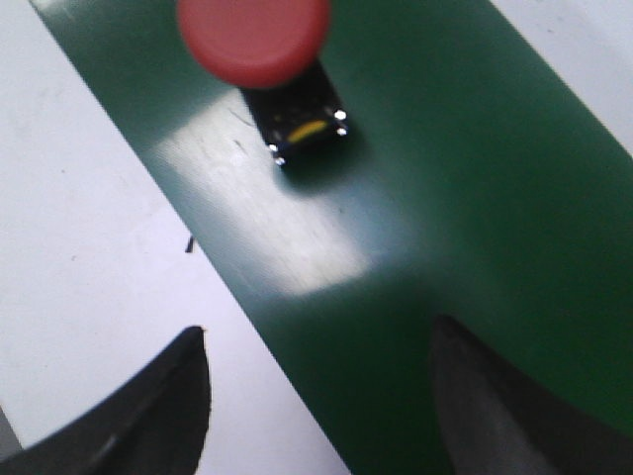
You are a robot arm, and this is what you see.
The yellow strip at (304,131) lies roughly 0.073 m from the fingertips.
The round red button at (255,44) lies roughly 0.072 m from the fingertips.
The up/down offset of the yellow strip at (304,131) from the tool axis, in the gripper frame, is 0.045 m up.
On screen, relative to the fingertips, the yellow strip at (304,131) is higher.
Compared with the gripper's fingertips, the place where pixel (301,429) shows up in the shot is lower.
